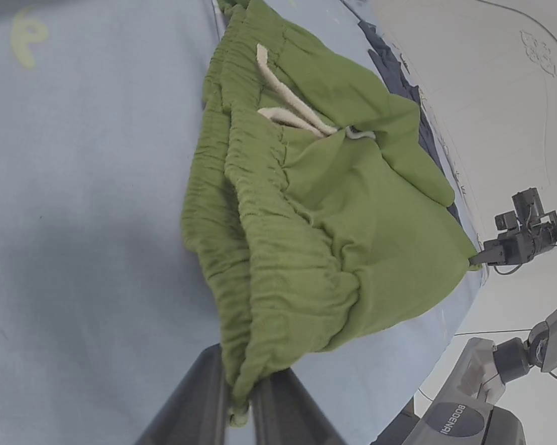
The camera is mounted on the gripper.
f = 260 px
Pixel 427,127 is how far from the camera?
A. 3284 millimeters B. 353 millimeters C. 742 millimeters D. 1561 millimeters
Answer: C.
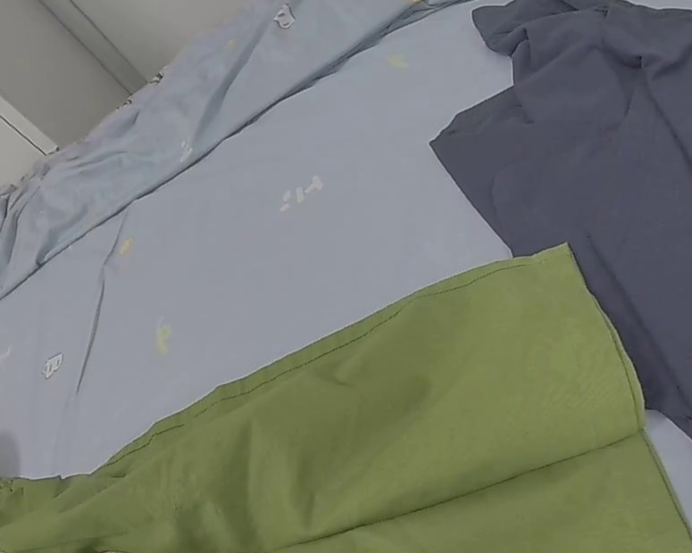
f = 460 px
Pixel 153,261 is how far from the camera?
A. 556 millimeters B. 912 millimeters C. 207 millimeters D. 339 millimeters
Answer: A.
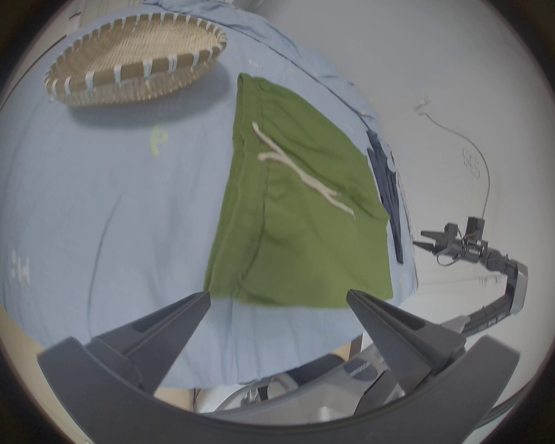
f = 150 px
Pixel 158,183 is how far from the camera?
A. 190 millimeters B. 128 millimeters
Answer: B.
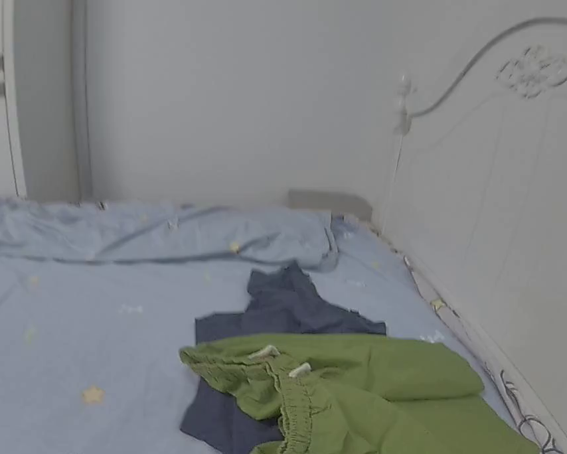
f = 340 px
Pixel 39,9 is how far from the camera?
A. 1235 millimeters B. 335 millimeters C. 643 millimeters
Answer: A.
